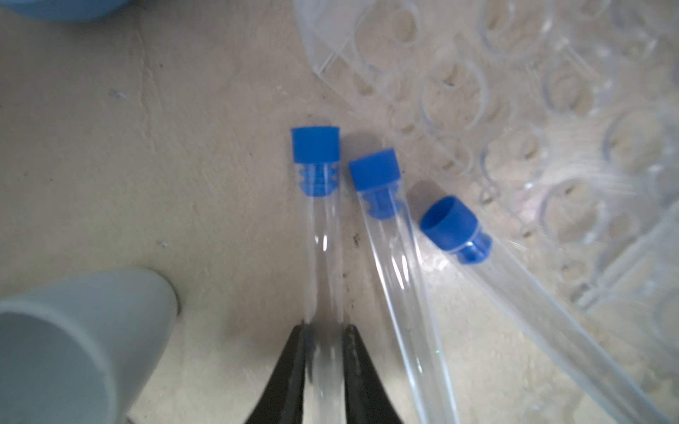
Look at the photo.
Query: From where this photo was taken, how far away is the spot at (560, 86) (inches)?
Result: 3.1 in.
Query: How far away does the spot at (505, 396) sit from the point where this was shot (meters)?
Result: That's 0.097 m.
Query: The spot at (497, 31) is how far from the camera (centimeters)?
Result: It's roughly 7.7 cm from the lens.
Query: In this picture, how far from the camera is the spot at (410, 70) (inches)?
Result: 3.2 in from the camera.
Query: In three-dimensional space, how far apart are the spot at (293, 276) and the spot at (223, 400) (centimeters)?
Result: 6.2 cm or so.
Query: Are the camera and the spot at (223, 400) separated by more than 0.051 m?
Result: yes
